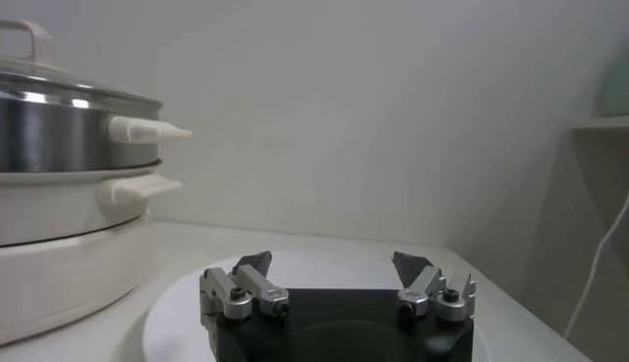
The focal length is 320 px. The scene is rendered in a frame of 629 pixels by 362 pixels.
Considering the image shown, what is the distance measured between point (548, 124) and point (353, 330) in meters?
0.677

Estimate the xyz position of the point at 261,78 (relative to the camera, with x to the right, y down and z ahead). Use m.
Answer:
(-0.106, -0.196, 0.607)

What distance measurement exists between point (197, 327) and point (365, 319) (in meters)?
0.214

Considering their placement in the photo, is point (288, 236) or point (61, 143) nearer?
point (61, 143)

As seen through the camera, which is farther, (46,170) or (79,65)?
(79,65)

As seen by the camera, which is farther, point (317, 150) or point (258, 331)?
point (317, 150)

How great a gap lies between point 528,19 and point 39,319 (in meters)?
0.816

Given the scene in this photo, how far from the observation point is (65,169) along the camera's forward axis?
266 millimetres

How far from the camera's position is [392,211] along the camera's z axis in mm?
651

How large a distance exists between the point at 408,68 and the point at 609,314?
0.652 m

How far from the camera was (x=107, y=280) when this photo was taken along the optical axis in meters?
0.317

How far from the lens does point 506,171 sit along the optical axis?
0.638m

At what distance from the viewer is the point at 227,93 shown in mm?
611

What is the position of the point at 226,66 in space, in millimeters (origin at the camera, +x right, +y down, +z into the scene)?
(-172, -218, 604)

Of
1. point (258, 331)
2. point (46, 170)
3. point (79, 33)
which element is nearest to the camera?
point (258, 331)

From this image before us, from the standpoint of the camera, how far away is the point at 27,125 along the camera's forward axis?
0.244 m

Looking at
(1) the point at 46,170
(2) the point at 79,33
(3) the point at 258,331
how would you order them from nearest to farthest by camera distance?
1. (3) the point at 258,331
2. (1) the point at 46,170
3. (2) the point at 79,33

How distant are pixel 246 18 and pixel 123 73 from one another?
0.256 metres

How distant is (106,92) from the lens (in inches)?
11.34

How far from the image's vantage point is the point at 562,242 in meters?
0.666

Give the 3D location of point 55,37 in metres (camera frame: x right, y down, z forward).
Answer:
(-0.489, -0.269, 0.594)

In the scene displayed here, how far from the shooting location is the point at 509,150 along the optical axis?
2.069 ft

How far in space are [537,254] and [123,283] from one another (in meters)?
0.746
